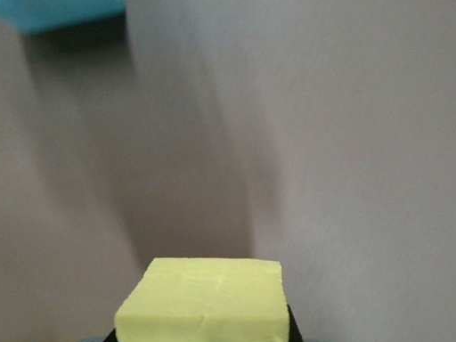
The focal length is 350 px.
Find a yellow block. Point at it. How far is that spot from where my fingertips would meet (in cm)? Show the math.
Where the fingertips would meet: pixel (211, 331), depth ≈ 16.4 cm
Yellow block: pixel (201, 325), depth ≈ 11.9 cm
Forward = object depth − fingertip depth = 11.9 − 16.4 = -4.5 cm
Right of the fingertips ≈ -0.1 cm
Down from the fingertips ≈ -1.9 cm
Total distance = √(forward² + right² + down²) = √((-4.5)² + (-0.1)² + (-1.9)²) = 4.9 cm
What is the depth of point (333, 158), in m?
0.207
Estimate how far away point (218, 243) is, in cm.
21.8
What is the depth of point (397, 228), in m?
0.213
